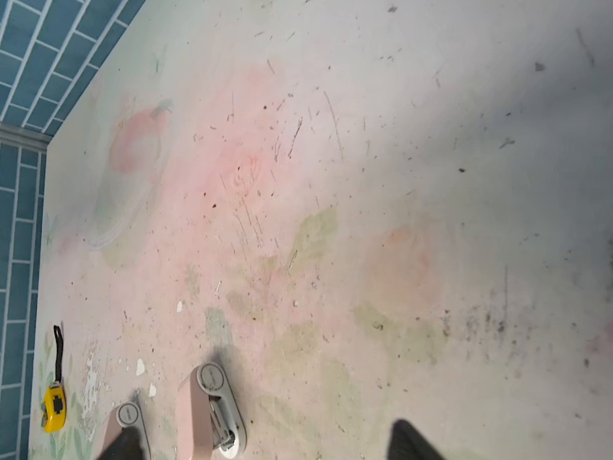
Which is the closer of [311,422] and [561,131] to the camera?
[561,131]

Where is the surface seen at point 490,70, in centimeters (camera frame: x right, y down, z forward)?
(8.7, -7.1, 18.2)

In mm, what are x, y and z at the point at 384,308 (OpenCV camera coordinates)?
(42, 41, 196)

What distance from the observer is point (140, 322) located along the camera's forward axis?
365 millimetres

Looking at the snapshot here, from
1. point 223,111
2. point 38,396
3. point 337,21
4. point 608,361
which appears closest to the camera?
point 608,361

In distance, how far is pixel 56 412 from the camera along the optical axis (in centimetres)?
46.8

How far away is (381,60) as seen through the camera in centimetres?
21.9

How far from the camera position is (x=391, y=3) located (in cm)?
22.0

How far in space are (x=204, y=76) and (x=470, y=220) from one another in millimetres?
283

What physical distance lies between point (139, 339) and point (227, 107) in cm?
25.8

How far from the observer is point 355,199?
217 mm

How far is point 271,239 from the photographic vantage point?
0.255 metres

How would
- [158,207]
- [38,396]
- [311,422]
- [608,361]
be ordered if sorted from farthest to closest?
[38,396] > [158,207] > [311,422] > [608,361]

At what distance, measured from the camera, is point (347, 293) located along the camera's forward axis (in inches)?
8.29

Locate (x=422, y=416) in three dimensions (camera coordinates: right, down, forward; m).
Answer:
(0.057, 0.088, 0.177)

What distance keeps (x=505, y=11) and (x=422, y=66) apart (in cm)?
3.9

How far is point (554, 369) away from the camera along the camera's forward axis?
0.151 metres

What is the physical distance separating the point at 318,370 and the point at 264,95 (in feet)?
0.661

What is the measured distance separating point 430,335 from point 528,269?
0.051 m

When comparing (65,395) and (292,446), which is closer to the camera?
(292,446)

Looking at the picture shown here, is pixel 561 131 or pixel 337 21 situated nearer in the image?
pixel 561 131

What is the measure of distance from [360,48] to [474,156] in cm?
10.1

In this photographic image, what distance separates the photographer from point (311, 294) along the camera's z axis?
0.227 meters
